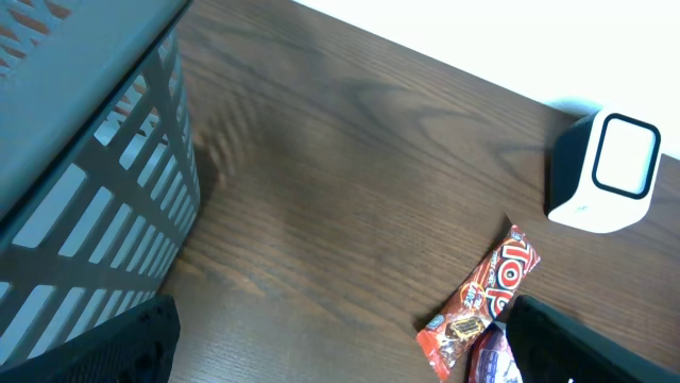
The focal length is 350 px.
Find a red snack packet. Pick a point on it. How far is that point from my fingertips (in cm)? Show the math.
Where the fingertips would meet: at (338, 314), depth ≈ 9.5 cm
Red snack packet: at (478, 301), depth ≈ 34.7 cm
Ahead = object depth − fingertip depth = 34.7 − 9.5 = 25.2 cm
Right of the fingertips ≈ 13.9 cm
Down from the fingertips ≈ 7.7 cm
Distance = √(ahead² + right² + down²) = √(25.2² + 13.9² + 7.7²) = 29.8 cm
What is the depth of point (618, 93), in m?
0.423
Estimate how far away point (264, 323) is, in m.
0.316
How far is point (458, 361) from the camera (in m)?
0.338
